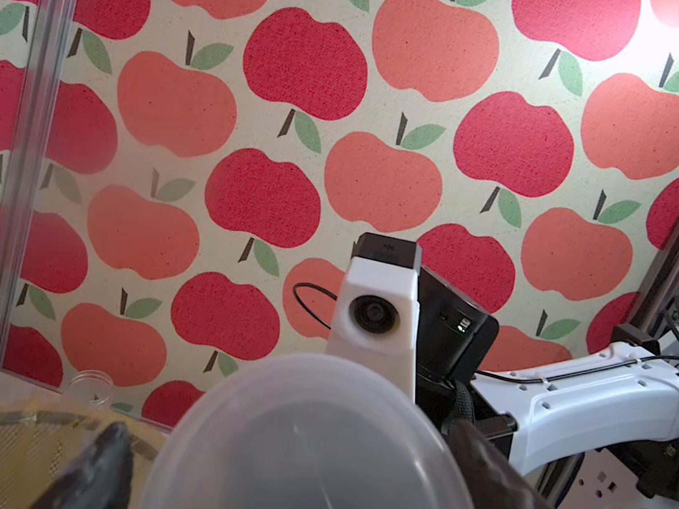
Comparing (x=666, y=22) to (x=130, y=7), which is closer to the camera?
(x=130, y=7)

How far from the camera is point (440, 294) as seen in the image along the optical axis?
0.841 ft

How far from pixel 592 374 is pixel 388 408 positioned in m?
0.363

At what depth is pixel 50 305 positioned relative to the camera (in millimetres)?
680

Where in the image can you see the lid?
[301, 476]

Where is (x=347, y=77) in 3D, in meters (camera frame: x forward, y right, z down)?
(0.611, 0.010, -0.251)

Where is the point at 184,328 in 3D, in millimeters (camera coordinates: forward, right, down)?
(713, -270, 118)

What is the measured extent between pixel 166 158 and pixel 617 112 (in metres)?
0.696

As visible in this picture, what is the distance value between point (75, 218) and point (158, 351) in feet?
0.840

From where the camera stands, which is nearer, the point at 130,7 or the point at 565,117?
the point at 130,7

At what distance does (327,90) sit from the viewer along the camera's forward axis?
0.615 metres

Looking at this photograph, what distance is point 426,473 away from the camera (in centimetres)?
8.9

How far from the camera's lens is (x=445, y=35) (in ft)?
1.988

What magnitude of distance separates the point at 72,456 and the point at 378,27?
1.943 ft

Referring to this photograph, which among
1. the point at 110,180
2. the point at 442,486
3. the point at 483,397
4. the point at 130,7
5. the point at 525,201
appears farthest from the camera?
the point at 525,201

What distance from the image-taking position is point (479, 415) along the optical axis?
0.969ft

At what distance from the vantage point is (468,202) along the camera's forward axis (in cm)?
68.8

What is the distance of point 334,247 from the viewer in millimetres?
690
